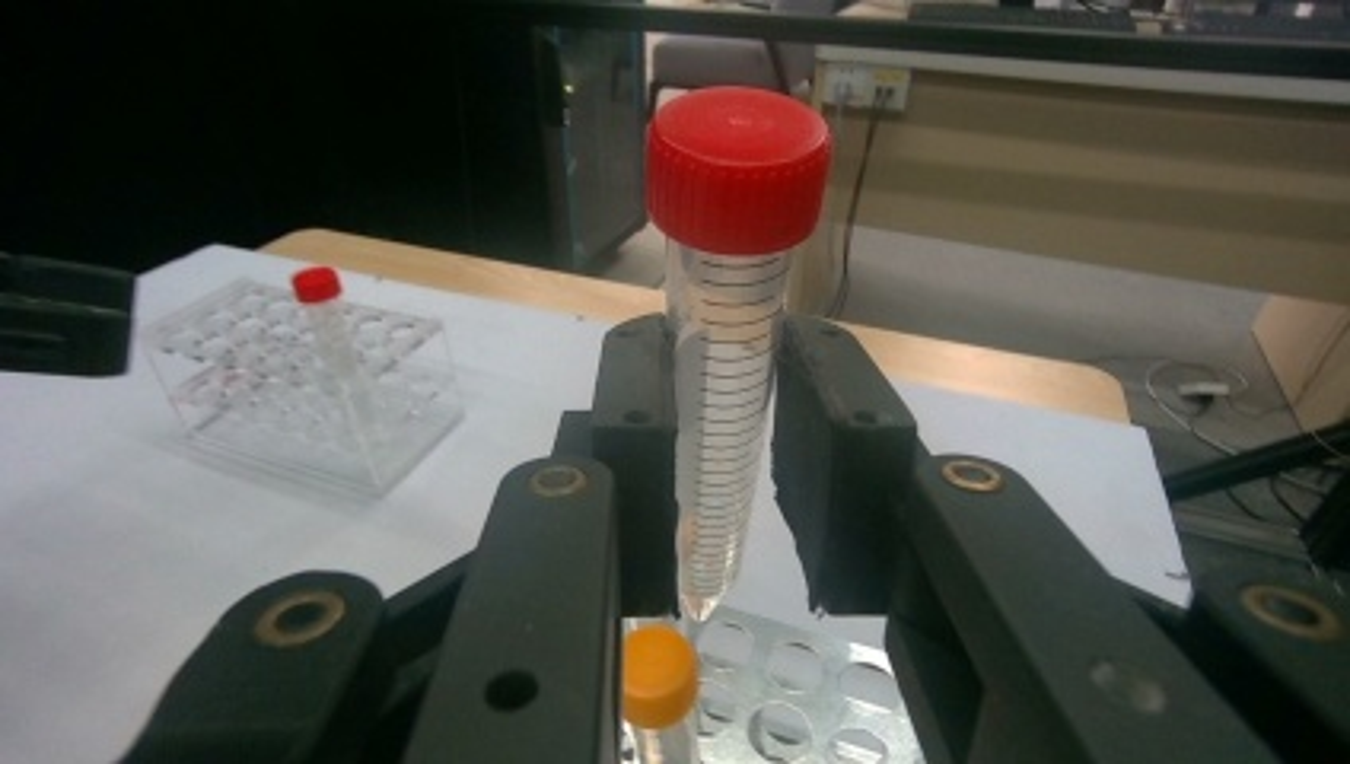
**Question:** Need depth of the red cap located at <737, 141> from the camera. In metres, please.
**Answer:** Around 0.067 m.

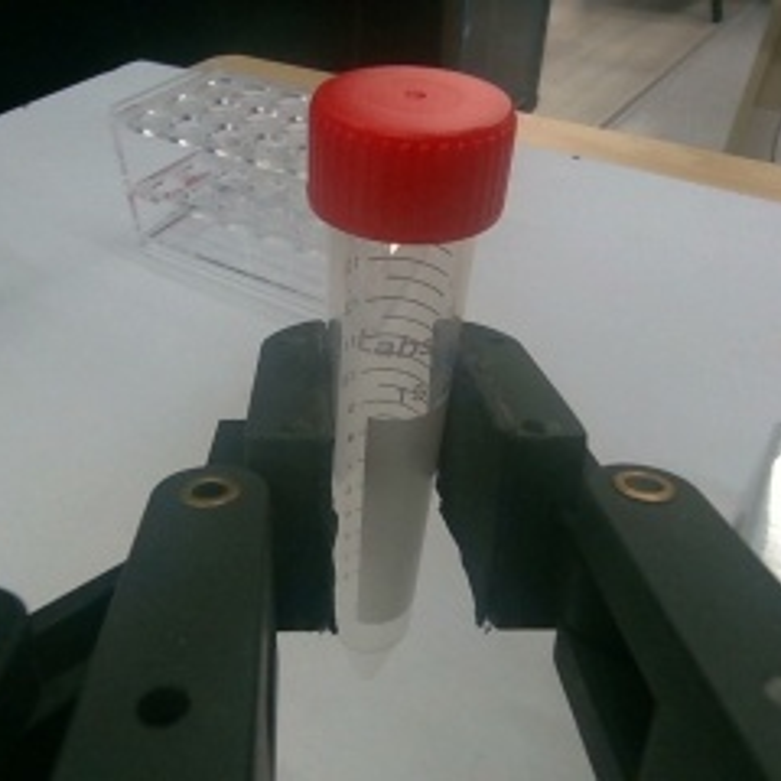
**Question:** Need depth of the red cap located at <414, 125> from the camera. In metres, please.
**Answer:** Around 0.064 m.

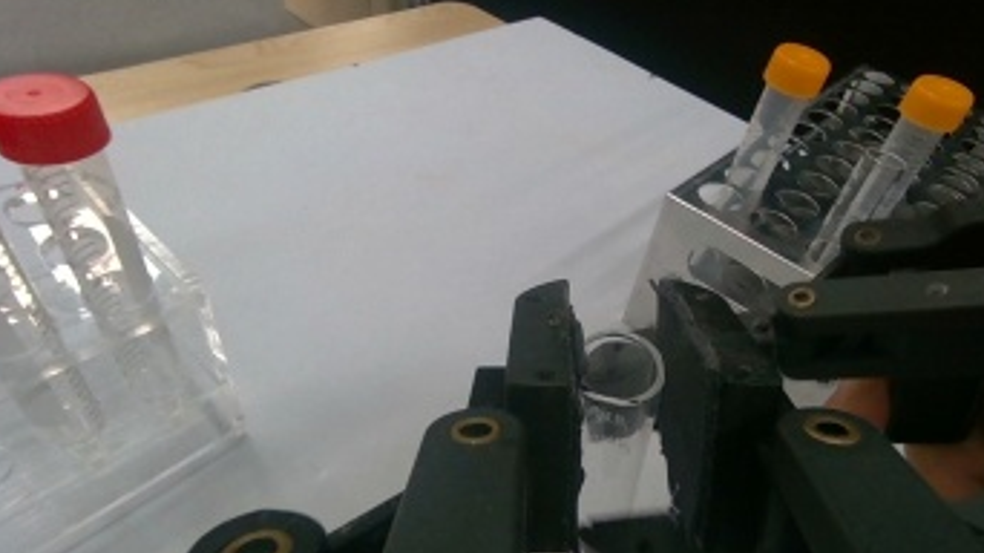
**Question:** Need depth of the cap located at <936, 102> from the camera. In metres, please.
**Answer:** Around 0.215 m.

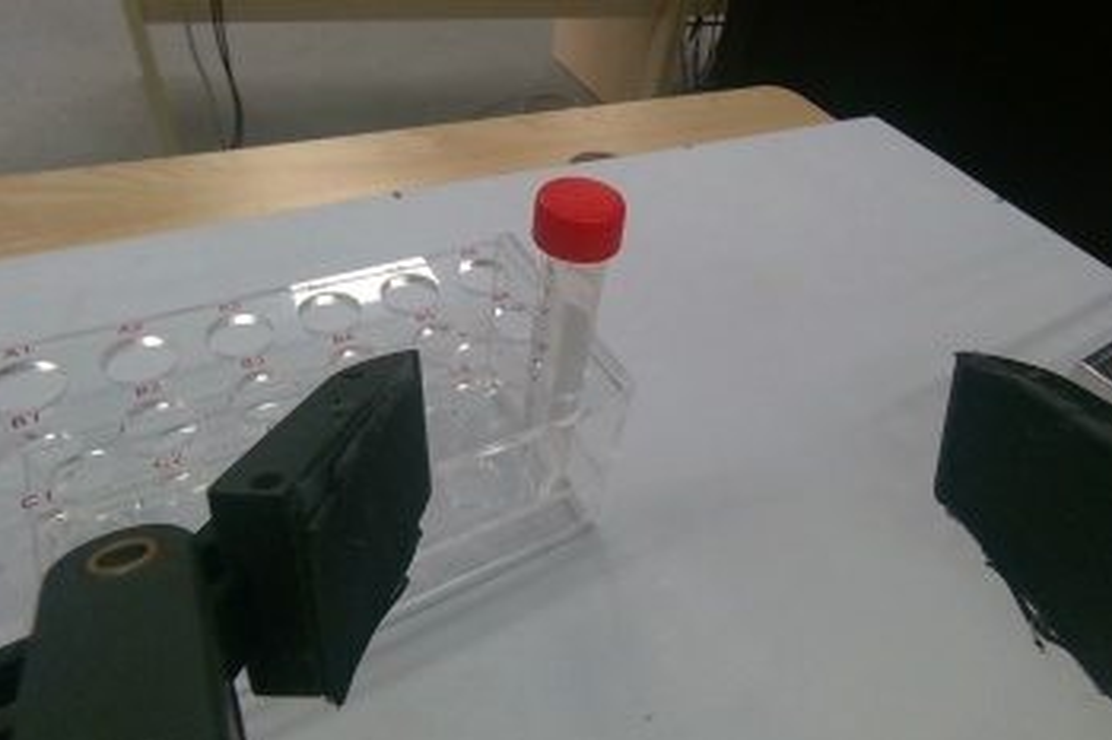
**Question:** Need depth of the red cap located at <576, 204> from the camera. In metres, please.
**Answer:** Around 0.156 m.

